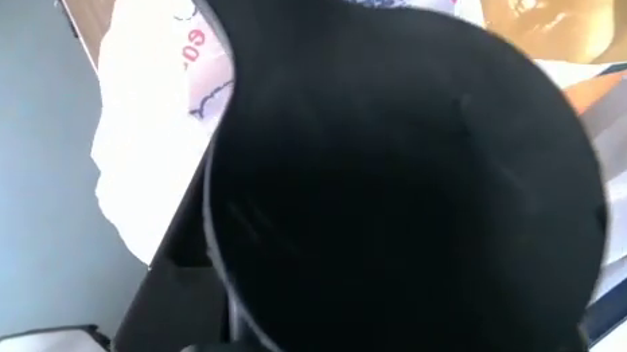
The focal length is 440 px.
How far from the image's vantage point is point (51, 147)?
104.8 cm

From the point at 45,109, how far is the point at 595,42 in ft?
4.08

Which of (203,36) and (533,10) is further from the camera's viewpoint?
(203,36)

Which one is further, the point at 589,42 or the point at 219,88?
the point at 219,88

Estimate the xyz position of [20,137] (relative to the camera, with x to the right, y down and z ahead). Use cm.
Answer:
(-74.6, -9.7, 105.2)

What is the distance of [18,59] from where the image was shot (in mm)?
1159

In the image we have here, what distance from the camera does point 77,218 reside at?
3.191 ft

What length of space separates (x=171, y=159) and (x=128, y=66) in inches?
2.02

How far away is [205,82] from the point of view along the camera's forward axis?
278 mm

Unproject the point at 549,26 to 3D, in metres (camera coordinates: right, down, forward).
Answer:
(0.084, -0.054, 0.161)

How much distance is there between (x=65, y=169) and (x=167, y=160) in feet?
3.21

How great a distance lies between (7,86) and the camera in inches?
43.85

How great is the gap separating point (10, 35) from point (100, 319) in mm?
895

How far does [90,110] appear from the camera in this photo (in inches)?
43.88

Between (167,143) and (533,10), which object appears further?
(167,143)

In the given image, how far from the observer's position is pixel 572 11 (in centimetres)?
15.6

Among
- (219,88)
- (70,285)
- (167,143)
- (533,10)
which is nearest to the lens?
(533,10)

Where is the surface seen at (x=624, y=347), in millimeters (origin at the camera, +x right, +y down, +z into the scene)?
(120, 66, 183)

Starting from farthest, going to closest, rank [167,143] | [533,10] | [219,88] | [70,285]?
[70,285] → [219,88] → [167,143] → [533,10]

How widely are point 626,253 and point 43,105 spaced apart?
126.3 centimetres

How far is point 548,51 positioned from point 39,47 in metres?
1.39

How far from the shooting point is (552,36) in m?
0.16

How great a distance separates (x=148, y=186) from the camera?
0.22 m
